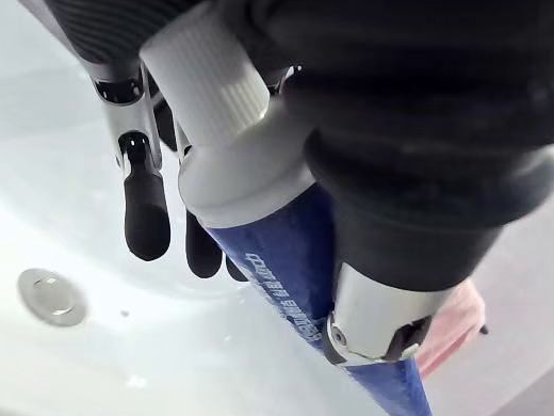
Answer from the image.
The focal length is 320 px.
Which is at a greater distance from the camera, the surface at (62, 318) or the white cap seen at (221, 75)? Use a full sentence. When the surface at (62, 318) and the white cap seen at (221, 75) are compared by camera distance, the farther is the surface at (62, 318).
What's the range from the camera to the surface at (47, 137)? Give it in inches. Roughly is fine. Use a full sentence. Looking through the camera, the surface at (47, 137) is about 9 inches away.
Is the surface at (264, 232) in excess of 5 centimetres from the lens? Yes.
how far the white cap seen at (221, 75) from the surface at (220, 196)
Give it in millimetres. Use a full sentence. The white cap seen at (221, 75) and the surface at (220, 196) are 24 millimetres apart.
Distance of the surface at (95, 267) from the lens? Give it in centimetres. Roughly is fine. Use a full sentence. The camera sees the surface at (95, 267) at a depth of 25 centimetres.
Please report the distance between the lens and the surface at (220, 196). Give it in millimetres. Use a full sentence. In camera coordinates, the surface at (220, 196) has a depth of 69 millimetres.
